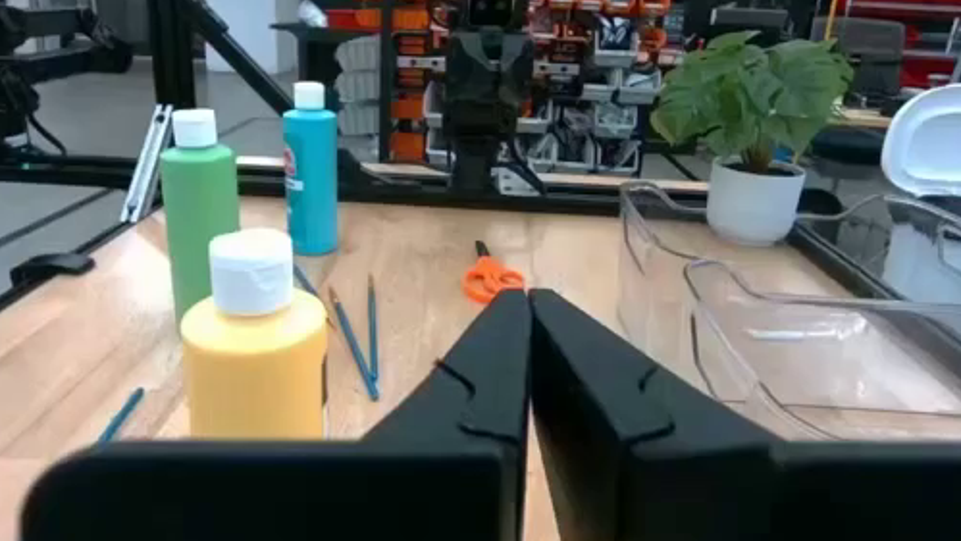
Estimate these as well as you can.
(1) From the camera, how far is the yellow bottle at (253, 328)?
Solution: ~21.0 cm
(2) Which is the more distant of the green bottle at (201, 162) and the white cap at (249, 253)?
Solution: the green bottle
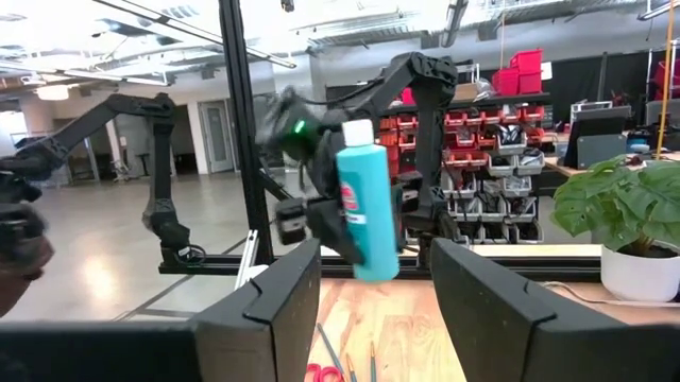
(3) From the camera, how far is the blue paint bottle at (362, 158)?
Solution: ~33.6 cm
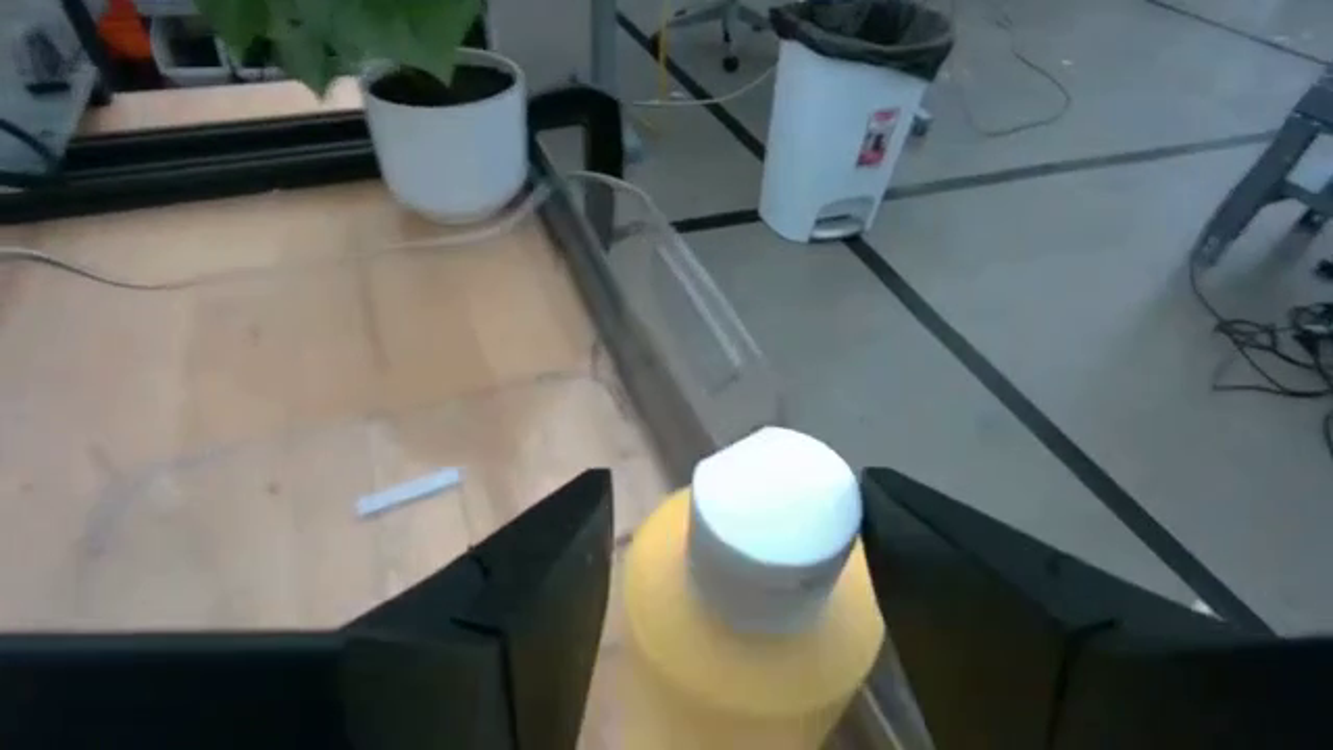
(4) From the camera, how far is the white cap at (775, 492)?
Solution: ~9.9 cm
